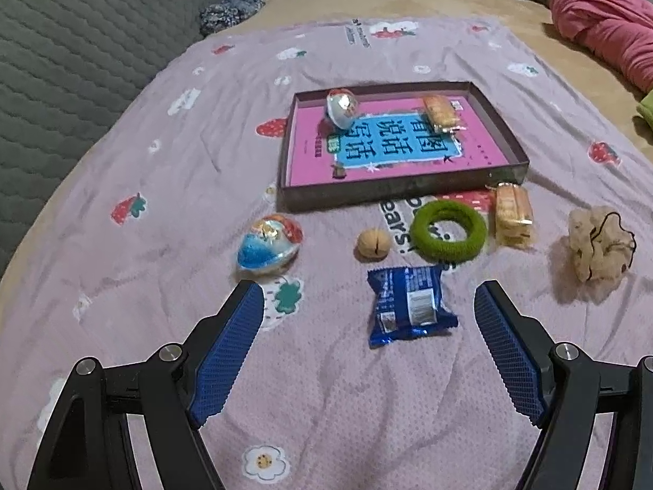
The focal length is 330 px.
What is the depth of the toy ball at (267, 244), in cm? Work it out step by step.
Actual span ≈ 4.7 cm
Endpoints: (249, 231), (290, 261)
Apparent span = √((290 - 249)² + (261 - 231)²) = 51 px
Depth = focal length · actual span / apparent span = 330 · 4.7 / 51 = 30.4 cm
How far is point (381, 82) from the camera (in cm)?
57.0
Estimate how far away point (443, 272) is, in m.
0.302
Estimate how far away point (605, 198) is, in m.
0.360
